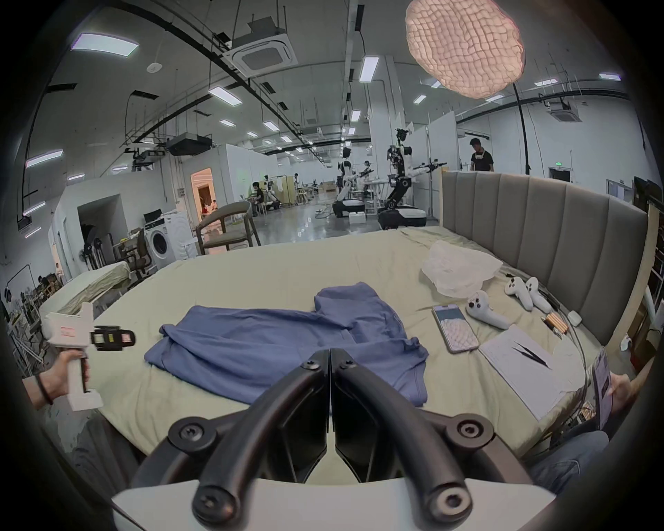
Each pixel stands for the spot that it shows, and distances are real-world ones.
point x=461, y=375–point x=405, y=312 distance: 214 mm
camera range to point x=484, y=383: 238 mm
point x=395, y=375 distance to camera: 295 mm
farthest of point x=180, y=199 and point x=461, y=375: point x=180, y=199
